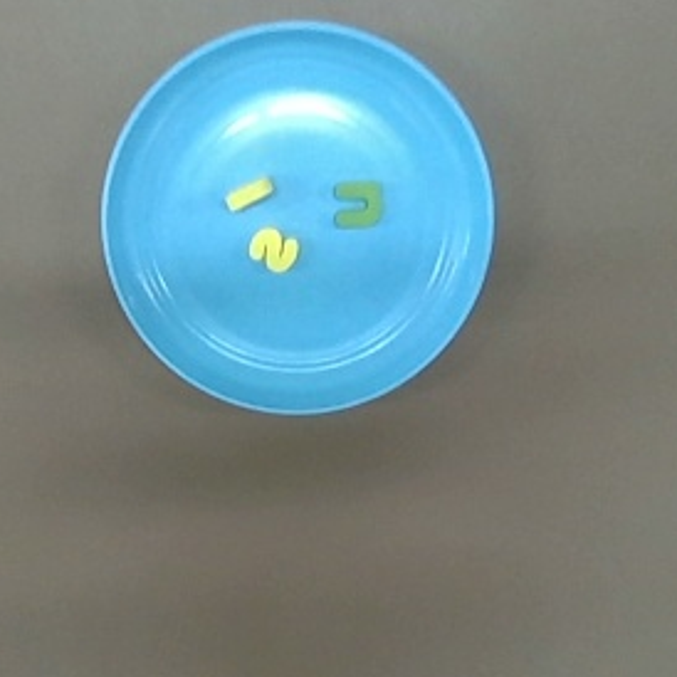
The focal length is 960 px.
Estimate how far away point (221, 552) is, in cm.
56.3
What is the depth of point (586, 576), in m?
0.561
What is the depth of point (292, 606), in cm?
57.2
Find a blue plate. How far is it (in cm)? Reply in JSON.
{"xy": [300, 203], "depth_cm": 49.7}
